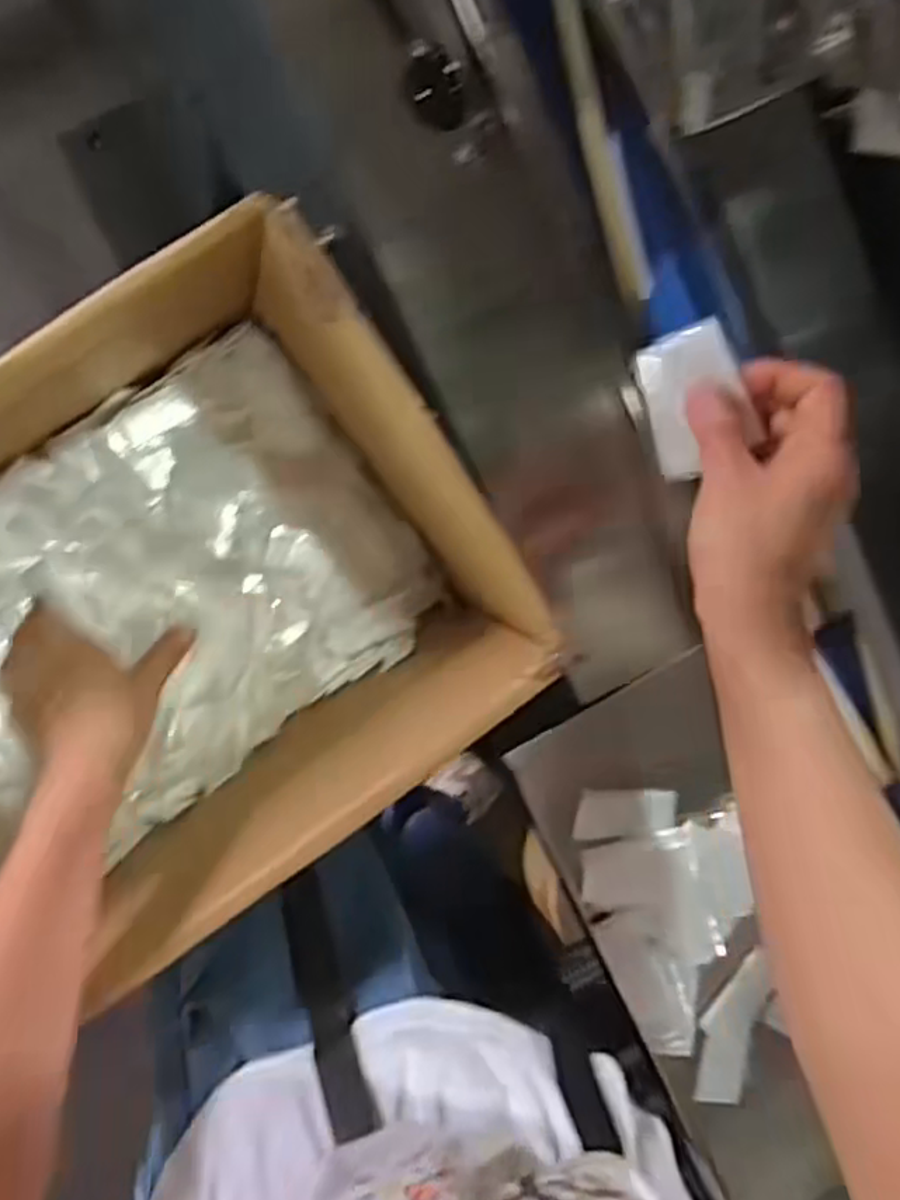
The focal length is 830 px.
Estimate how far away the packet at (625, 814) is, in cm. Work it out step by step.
Edge pixels: (574, 820), (678, 816)
Actual size ≈ 6.6 cm
Size in the image = sqrt((678 - 574)^2 + (820 - 816)^2) = 104 px
Depth = focal length * actual size / size in the image = 830 * 6.6 / 104 = 52.7 cm
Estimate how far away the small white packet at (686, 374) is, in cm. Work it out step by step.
Edge pixels: (660, 337), (699, 477)
Actual size ≈ 7.1 cm
Size in the image = sqrt((699 - 660)^2 + (477 - 337)^2) = 145 px
Depth = focal length * actual size / size in the image = 830 * 7.1 / 145 = 40.6 cm
